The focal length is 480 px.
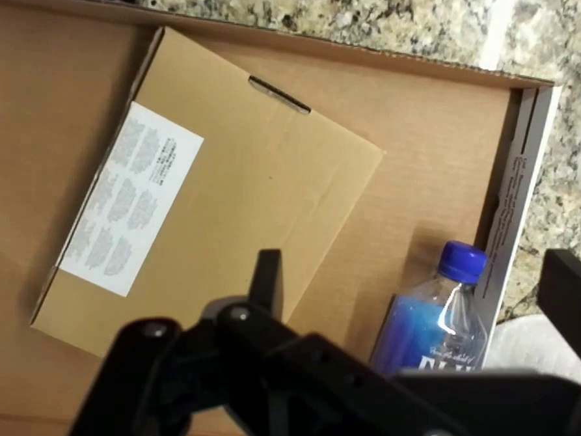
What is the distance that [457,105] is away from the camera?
337 millimetres

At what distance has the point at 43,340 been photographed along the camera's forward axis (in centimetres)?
38.4

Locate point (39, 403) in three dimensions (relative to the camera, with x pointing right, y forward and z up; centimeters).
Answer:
(-20.0, 39.7, -14.9)

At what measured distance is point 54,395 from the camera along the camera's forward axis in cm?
39.5

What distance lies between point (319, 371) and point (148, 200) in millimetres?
266

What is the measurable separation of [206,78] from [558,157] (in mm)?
263

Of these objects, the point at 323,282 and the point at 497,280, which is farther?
the point at 323,282

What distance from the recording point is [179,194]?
329 mm

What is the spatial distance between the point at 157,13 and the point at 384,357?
0.905 feet

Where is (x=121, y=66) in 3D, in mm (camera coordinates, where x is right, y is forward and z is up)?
(-114, 334, 103)

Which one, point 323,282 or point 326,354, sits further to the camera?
point 323,282

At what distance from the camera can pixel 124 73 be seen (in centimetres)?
33.5

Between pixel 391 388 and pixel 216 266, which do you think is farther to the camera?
pixel 216 266

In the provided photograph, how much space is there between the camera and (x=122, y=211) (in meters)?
0.332

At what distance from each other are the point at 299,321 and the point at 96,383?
0.967ft

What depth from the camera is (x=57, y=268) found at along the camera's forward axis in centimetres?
34.3

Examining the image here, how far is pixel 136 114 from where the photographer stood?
0.316m
